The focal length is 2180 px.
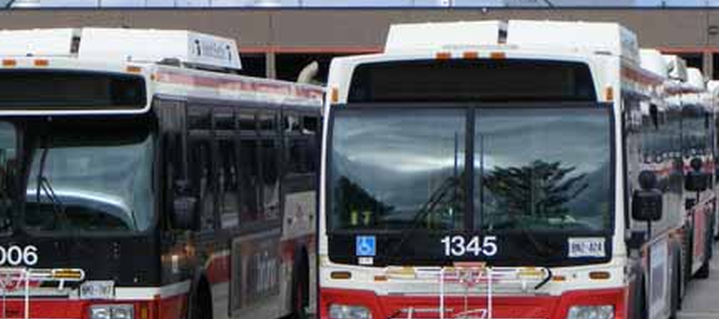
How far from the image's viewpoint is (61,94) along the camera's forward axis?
15902 millimetres

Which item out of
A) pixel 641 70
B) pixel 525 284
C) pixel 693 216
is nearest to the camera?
pixel 525 284

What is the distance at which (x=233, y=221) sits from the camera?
18.7 meters

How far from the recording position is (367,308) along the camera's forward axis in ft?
50.6

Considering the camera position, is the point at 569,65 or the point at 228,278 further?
the point at 228,278

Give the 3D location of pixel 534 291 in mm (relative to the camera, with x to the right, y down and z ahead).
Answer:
(1221, 923, 15252)

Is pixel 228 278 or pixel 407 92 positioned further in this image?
pixel 228 278

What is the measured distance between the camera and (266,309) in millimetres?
20335

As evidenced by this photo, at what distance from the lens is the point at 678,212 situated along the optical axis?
22.7 metres

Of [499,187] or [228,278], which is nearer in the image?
[499,187]

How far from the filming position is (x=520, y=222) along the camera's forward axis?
50.2ft

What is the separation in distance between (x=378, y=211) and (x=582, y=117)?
159 centimetres

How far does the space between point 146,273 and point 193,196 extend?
1376 millimetres

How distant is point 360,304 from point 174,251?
1.62 metres

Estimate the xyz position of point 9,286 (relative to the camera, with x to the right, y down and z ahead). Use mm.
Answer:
(-2523, 915, 15728)

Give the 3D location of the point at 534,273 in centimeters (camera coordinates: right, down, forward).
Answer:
(122, 79, 1524)

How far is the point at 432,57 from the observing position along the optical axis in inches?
617

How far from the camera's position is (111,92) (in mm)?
15855

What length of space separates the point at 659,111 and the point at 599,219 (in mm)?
4859

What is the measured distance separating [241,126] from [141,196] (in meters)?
3.66

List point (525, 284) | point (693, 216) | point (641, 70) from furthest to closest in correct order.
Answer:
point (693, 216), point (641, 70), point (525, 284)

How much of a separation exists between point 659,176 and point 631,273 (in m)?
3.88

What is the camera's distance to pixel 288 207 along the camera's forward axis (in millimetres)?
21263
